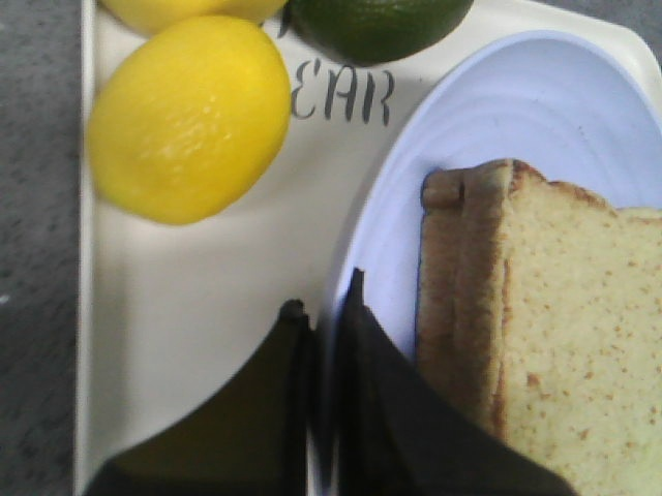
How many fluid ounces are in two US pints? 32 fluid ounces
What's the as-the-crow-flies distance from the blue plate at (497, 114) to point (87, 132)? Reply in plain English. It comes to 14.5 cm.
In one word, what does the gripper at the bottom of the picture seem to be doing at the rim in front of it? Grasping
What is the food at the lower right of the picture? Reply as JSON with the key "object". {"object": "sliced bread"}
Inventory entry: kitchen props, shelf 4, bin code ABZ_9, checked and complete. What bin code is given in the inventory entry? The bin code is ABZ_9.
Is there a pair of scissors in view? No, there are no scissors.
